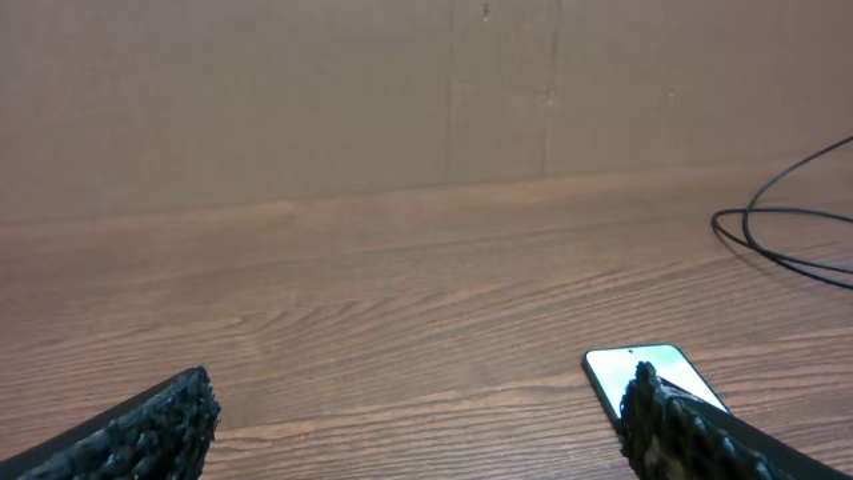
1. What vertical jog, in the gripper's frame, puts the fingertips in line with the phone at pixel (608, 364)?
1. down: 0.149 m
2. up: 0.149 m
1.
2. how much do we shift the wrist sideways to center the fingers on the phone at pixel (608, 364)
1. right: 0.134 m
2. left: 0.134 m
1.
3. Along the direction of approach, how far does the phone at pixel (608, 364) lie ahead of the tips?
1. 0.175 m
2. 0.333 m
1.
